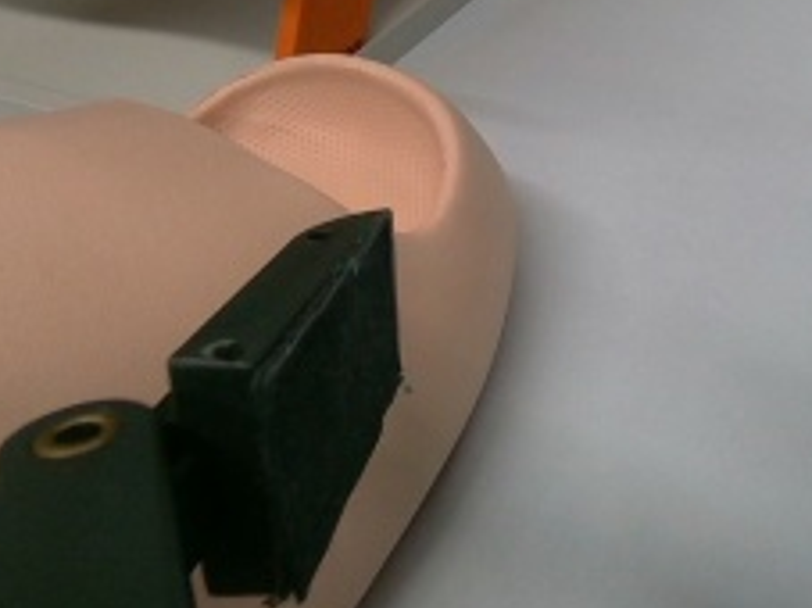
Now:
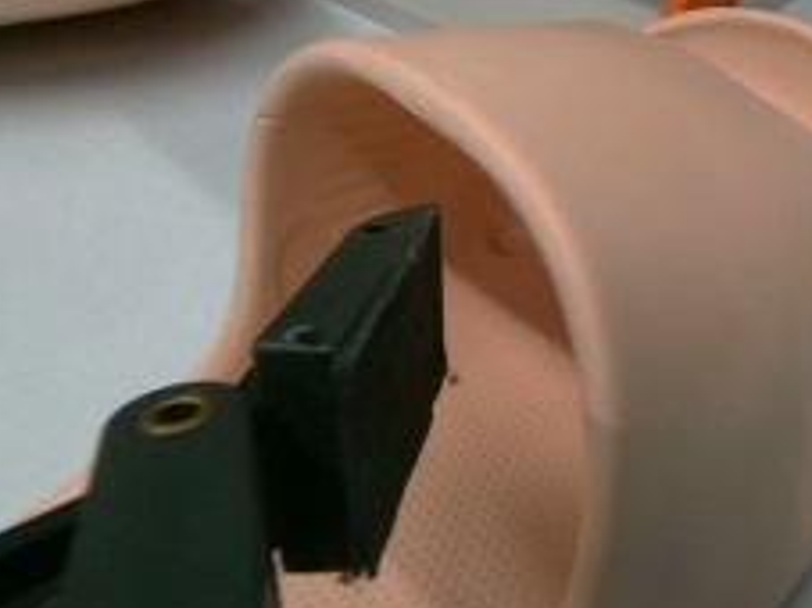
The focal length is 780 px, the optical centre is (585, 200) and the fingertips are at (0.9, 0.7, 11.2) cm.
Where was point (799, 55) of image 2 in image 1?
[369, 93]
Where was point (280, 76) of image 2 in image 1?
out of view
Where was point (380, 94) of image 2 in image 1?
out of view
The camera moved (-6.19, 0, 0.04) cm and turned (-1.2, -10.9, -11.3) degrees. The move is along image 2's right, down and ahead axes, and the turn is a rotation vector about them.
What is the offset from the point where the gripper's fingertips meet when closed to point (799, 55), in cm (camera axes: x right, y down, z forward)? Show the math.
In image 1: (369, 93)
Lens distortion: small
With the camera's turn undone = (369, 93) rotated by (1.2, 10.9, 11.3) degrees = (547, 55)
Parallax in x = 547 − 799 = -252 px
Pixels from centre = 547 − 585 = -38 px
Depth = (focal length × move right − pixels from centre × move ahead) ÷ parallax = (780 × (-6.19) − (-38) × 0.04) ÷ (-252) = (-4828.2 − (-1.52)) ÷ (-252) = -4826.68 ÷ (-252) = 19.2 cm
Right of the camera = (x − centre x) × depth ÷ focal length = (799 − 585) × 19.2 ÷ 780 = 5.3 cm
Down from the camera = (y − centre y) × depth ÷ focal length = (55 − 200) × 19.2 ÷ 780 = -3.6 cm
From the fingertips = (right, down, depth) − fingertips = (5.3, -3.6, 19.2) − (0.9, 0.7, 11.2) = (4.4, -4.3, 8.0) cm
Between the fingers? no
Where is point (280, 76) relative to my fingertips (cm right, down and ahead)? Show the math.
In image 1: out of view, so can't triangulate
Estimated depth ≈ 12.2 cm
Right of the camera = (x − centre x) × depth ÷ focal length = (280 − 585) × 12.2 ÷ 780 = -4.8 cm
Down from the camera = (y − centre y) × depth ÷ focal length = (76 − 200) × 12.2 ÷ 780 = -1.9 cm
From the fingertips = (right, down, depth) − fingertips = (-4.8, -1.9, 12.2) − (0.9, 0.7, 11.2) = (-5.7, -2.6, 1.0) cm
Between the fingers? no
